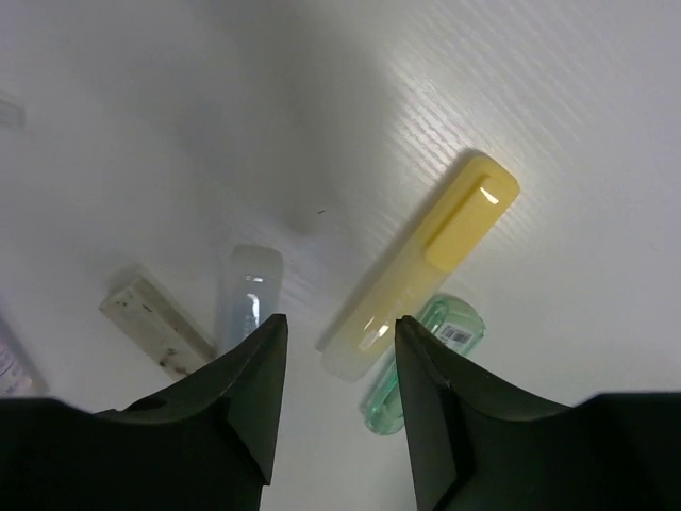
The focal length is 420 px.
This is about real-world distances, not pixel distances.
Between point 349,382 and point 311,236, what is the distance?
0.083m

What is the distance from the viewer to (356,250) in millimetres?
182

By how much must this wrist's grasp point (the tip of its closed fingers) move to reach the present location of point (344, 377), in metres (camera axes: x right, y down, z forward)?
(0.001, 0.037, 0.063)

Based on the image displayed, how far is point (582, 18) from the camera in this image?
14.4cm

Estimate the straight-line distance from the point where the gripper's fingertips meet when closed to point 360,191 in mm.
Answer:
54

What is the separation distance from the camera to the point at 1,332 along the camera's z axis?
0.194 metres

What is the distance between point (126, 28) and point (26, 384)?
0.576ft

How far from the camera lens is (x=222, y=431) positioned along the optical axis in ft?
0.234

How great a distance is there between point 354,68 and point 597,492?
0.476ft

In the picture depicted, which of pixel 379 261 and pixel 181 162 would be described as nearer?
pixel 181 162

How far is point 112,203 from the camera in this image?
16.9cm

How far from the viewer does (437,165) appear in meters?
0.166

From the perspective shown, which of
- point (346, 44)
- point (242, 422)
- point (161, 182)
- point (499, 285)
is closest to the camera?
point (242, 422)

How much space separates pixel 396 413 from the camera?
220 millimetres

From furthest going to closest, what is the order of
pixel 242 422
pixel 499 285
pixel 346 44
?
1. pixel 499 285
2. pixel 346 44
3. pixel 242 422

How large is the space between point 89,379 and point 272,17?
0.622ft

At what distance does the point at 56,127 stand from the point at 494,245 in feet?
0.592

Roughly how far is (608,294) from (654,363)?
2.21 inches

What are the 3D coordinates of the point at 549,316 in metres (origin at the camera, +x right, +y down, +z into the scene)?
(0.096, 0.027, 0.199)

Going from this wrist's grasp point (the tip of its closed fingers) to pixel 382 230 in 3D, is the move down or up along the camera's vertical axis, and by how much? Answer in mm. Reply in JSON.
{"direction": "up", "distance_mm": 34}

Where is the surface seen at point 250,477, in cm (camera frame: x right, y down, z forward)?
(-2.1, 4.8, 9.1)

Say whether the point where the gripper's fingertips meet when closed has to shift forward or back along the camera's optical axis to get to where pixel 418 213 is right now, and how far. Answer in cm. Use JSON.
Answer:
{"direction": "forward", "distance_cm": 2.6}

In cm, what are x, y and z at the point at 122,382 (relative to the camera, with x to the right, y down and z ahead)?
(-11.4, 6.2, 21.0)

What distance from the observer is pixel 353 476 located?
9.68 inches

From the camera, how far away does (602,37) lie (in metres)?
0.147

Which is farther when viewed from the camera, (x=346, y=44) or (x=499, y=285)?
(x=499, y=285)
